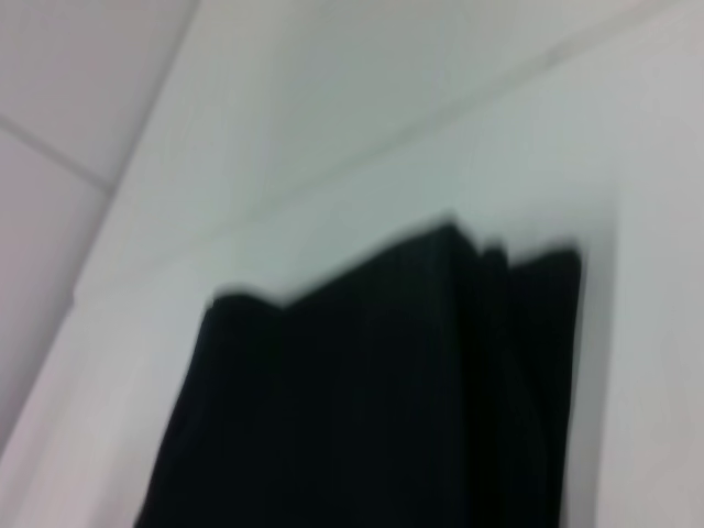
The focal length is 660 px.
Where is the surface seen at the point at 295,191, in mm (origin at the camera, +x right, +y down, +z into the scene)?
(-52, -61, 543)

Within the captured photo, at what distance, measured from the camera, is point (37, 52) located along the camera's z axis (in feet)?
2.947

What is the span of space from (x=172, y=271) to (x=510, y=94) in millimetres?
390

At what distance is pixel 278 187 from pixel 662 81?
329 mm

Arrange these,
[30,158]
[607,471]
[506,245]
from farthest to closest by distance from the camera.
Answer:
[30,158] > [506,245] > [607,471]

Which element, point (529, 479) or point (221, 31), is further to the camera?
point (221, 31)

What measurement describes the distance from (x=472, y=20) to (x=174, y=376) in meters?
0.354

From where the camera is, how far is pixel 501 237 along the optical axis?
1.138ft

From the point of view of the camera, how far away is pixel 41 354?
85.2cm

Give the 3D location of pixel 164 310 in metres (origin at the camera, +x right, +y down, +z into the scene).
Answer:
(-0.181, 0.041, 0.622)

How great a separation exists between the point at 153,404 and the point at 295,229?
0.611 ft

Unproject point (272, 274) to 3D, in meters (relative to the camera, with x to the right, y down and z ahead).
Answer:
(-0.066, 0.006, 0.506)

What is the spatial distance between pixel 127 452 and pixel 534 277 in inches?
14.86

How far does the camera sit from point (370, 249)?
1.401 feet

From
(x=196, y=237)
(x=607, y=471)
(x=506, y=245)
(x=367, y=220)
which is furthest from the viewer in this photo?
(x=196, y=237)

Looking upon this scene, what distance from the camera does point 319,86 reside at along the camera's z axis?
23.86 inches

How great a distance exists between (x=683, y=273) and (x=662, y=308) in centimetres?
1.6

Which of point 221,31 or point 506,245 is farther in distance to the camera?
point 221,31

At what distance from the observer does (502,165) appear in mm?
373

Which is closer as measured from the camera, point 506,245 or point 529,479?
point 529,479

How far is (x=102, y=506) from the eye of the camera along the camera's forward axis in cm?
52.2

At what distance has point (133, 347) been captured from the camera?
2.081ft

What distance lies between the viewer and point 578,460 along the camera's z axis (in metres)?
0.260
